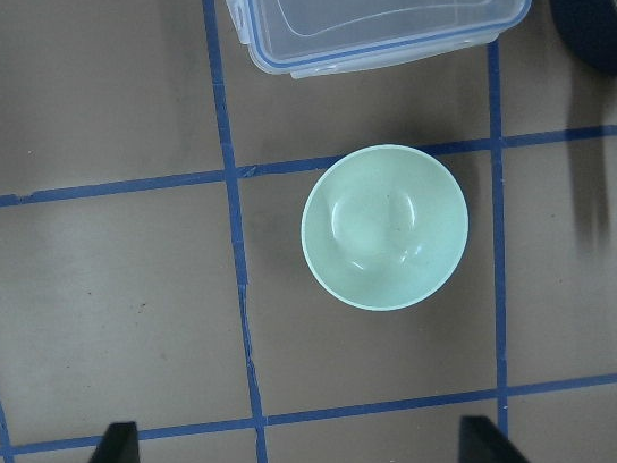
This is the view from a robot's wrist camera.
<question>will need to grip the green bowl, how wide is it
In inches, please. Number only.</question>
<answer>5.3</answer>
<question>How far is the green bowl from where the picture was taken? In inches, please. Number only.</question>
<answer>18.8</answer>
